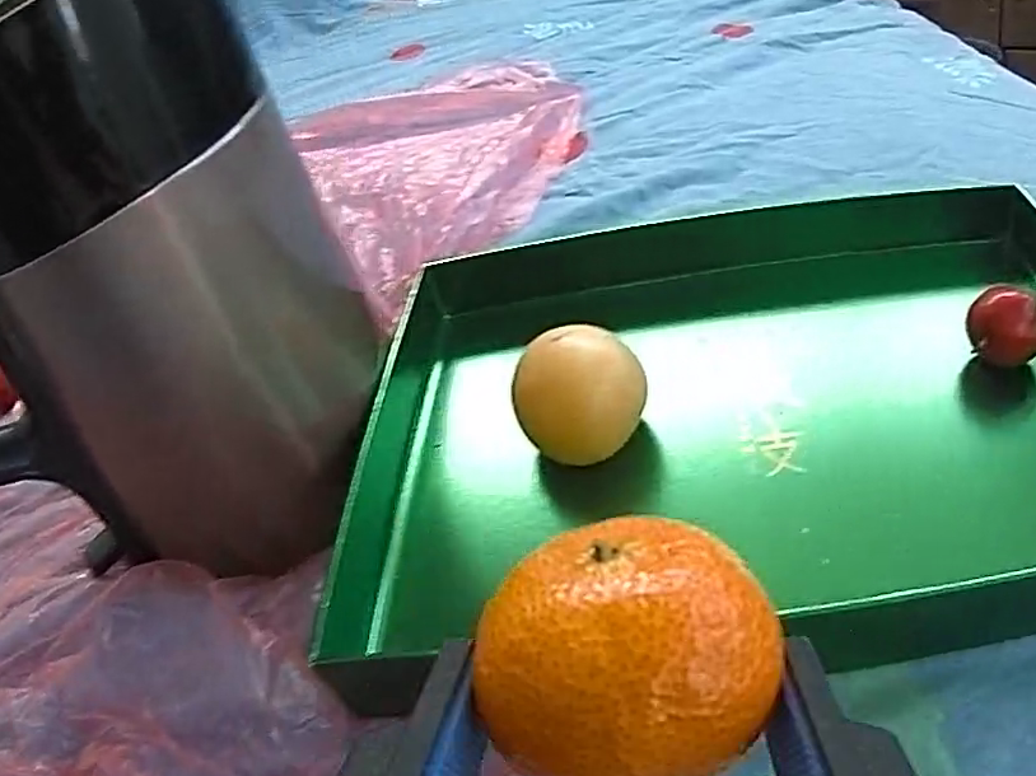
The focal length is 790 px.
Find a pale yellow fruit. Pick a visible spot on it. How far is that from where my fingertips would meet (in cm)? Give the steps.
Where the fingertips would meet: pixel (629, 671), depth: about 12.9 cm
Pale yellow fruit: pixel (581, 394), depth: about 26.9 cm
Ahead = object depth - fingertip depth = 26.9 - 12.9 = 14.0 cm
Right of the fingertips: about -1.5 cm
Down from the fingertips: about -5.7 cm
Total distance = sqrt(ahead^2 + right^2 + down^2) = sqrt(14.0^2 + (-1.5)^2 + (-5.7)^2) = 15.2 cm
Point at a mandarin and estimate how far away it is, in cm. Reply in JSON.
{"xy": [629, 653], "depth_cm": 9.5}
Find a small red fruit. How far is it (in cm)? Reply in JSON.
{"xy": [1007, 325], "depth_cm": 27.3}
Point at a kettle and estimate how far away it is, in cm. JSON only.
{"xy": [139, 316], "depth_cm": 20.6}
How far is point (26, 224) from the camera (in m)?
0.174
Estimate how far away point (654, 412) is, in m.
0.303
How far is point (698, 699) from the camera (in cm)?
9.4
